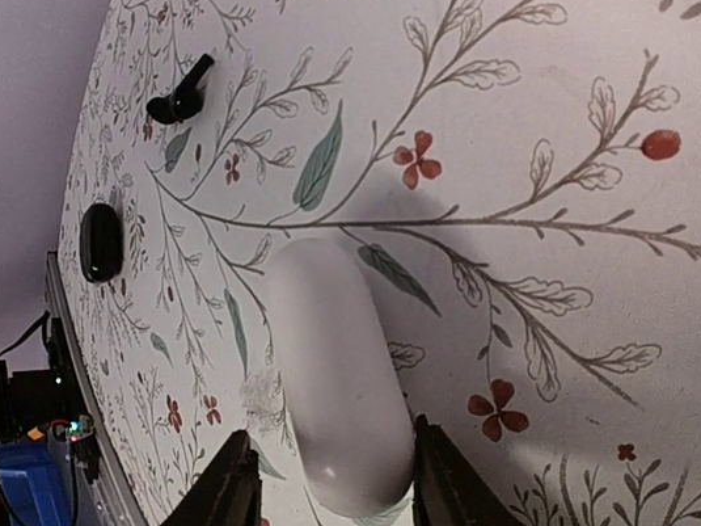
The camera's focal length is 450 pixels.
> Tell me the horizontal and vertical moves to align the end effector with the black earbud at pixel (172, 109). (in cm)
left: 7.3 / up: 5.1
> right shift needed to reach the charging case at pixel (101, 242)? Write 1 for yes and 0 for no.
0
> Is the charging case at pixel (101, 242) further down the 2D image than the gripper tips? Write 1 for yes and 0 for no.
0
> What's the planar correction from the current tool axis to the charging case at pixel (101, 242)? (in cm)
left: 14.8 / down: 3.8
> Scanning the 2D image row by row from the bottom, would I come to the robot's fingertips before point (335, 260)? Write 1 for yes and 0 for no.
1
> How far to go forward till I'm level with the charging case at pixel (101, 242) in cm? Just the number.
17.1
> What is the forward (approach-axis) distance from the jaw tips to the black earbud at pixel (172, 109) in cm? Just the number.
13.4
